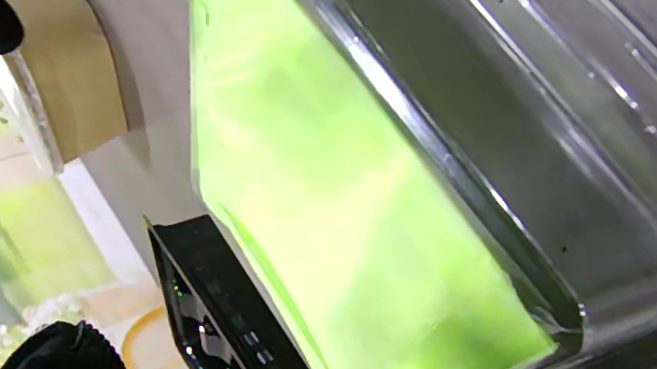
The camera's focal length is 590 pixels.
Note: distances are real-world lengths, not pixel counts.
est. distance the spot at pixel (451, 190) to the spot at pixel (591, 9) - 36mm
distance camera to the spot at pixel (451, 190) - 113mm
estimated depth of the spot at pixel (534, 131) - 107mm
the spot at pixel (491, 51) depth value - 109mm
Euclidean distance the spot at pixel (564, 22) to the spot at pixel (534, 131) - 18mm
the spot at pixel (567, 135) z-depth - 103mm
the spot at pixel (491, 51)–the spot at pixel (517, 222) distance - 32mm
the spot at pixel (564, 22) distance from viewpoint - 98mm
